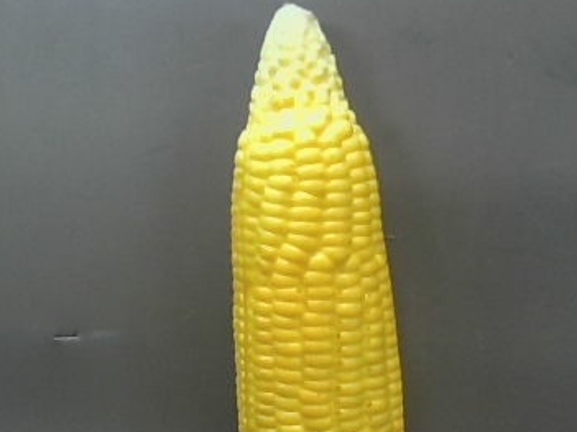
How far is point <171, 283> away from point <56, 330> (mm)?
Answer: That's roughly 47 mm.
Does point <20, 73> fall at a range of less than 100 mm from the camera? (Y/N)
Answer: N
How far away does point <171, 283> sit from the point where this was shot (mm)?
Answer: It's about 258 mm away.
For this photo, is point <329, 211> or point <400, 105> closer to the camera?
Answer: Point <329, 211> sits closer.
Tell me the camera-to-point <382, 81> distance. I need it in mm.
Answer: Point <382, 81> sits about 238 mm away.
